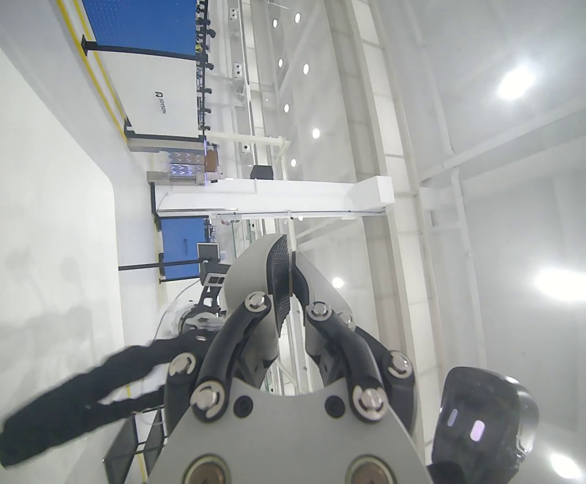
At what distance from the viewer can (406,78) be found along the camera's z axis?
415.2 centimetres

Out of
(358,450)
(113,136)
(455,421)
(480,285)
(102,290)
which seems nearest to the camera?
(358,450)

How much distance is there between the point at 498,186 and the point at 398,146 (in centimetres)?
185.6

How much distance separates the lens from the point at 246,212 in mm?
4228

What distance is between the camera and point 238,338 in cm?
7.8

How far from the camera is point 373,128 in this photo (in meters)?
4.298

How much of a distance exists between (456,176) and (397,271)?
188.9 centimetres

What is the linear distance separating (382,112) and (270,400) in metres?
5.349

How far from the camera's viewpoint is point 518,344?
118.75 inches

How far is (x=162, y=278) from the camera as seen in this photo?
13.113 ft

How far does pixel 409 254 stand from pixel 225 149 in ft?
14.665

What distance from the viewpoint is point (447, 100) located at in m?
3.591

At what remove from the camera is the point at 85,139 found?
184.2 cm

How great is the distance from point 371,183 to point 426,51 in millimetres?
2687

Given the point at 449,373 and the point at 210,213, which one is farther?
the point at 210,213

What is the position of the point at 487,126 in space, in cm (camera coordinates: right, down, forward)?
(307.0, -193.9, 314.2)

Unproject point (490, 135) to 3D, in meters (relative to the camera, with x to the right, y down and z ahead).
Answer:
(3.089, -1.790, 3.124)

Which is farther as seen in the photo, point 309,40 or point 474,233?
point 309,40

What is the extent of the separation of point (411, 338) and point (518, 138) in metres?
3.490

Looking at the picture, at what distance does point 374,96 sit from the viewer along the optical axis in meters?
4.226

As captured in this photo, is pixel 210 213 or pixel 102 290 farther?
pixel 210 213

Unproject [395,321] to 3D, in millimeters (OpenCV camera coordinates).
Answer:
(2115, 1392, 4333)

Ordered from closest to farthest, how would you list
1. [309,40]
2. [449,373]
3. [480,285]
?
[449,373] → [480,285] → [309,40]
